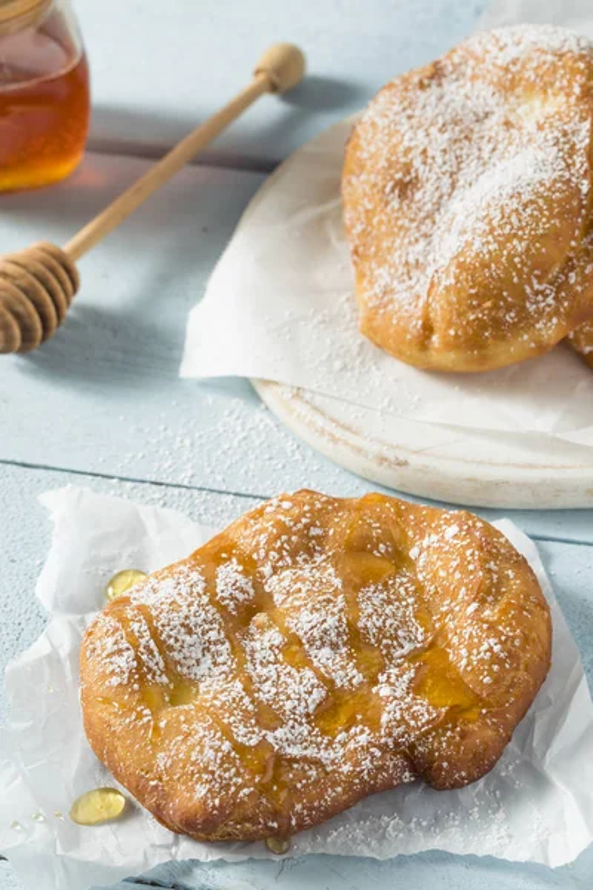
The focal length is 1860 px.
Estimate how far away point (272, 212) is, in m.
0.748
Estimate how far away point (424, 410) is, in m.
0.665
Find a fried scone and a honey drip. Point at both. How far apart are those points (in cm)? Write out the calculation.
Fried scone: pixel (316, 665), depth ≈ 54.8 cm
Honey drip: pixel (98, 806), depth ≈ 54.8 cm
Gap across the image ≈ 7.6 cm
Depth gap = 54.8 - 54.8 = 0.0 cm
Straight-line distance = √(gap across the image² + depth gap²) = √(7.6² + 0.0²) = 7.6 cm
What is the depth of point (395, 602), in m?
0.564
